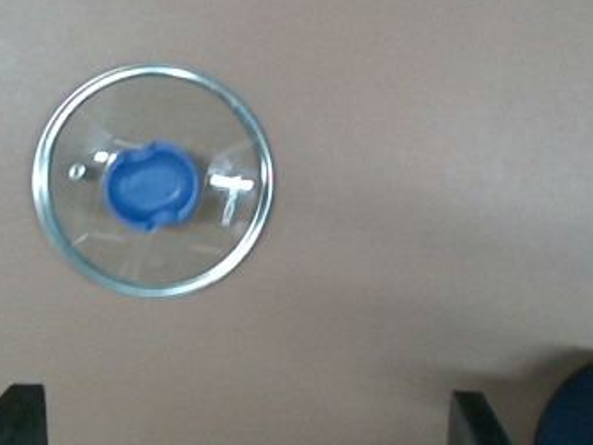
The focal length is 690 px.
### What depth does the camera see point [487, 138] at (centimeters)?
around 53.7 centimeters

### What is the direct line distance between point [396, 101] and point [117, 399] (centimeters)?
around 31.0 centimeters

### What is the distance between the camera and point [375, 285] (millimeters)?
around 540 millimeters

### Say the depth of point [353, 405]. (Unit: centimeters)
around 55.0 centimeters

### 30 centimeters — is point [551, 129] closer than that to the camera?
no

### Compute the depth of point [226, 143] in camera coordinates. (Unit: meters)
around 0.511 meters

